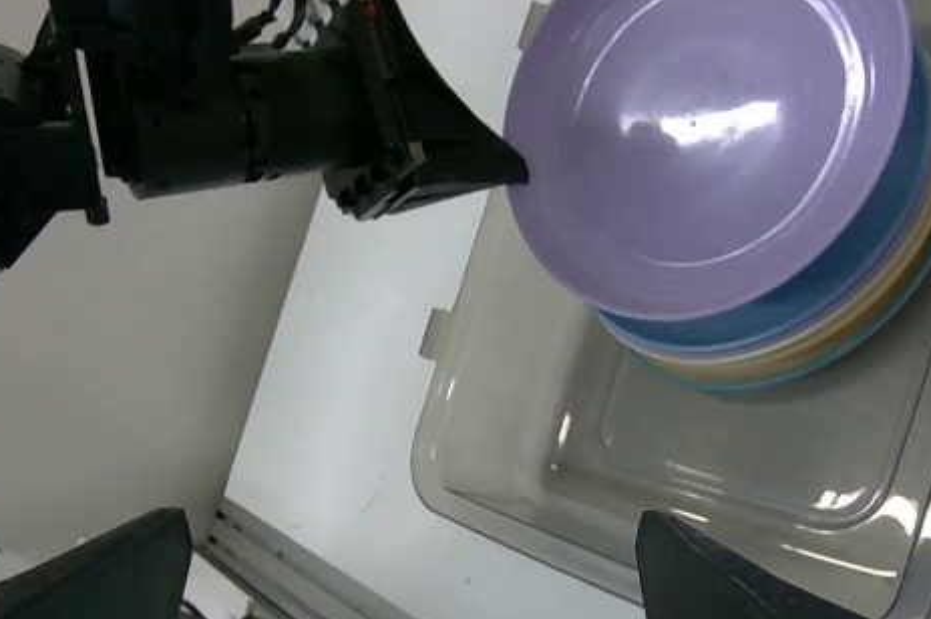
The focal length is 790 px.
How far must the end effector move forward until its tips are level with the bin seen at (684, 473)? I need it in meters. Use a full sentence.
The forward offset of the bin seen at (684, 473) from the gripper's fingertips along the approach axis is 0.194 m.
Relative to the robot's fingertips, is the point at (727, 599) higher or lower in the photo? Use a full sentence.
The point at (727, 599) is lower in the photo.
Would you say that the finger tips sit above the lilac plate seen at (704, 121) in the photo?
No.
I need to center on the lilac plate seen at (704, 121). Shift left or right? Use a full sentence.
To reach the lilac plate seen at (704, 121), the hand has to go right.
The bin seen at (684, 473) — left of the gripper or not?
no
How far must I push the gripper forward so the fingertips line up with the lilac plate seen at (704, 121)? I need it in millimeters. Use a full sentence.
The forward distance from the fingertips along the approach axis to the lilac plate seen at (704, 121) is 280 mm.
